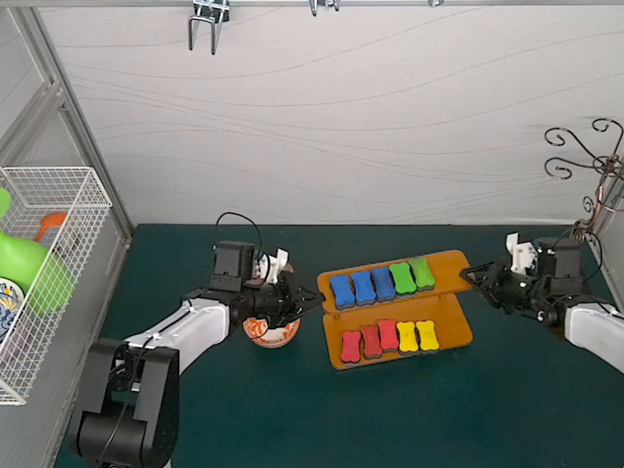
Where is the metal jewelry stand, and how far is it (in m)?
(612, 174), 0.894 m
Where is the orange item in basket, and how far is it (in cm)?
(47, 221), 78.8 cm
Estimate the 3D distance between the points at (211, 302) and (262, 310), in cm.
13.5
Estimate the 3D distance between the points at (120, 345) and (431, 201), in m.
0.87
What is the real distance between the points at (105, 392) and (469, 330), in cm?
72.0
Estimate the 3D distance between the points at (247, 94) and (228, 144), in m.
0.13
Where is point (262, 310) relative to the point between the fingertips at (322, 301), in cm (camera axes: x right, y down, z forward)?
-9.6, 0.9, -9.8
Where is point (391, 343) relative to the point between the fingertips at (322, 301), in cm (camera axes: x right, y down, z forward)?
13.5, 8.8, 6.7
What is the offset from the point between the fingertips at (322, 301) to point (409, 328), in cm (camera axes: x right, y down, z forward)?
17.4, 5.9, 9.1
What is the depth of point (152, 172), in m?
1.14
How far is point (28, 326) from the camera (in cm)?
61.5
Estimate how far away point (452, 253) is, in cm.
97.8
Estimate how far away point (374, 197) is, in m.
1.20
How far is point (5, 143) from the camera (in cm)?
81.3
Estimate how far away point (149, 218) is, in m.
1.23
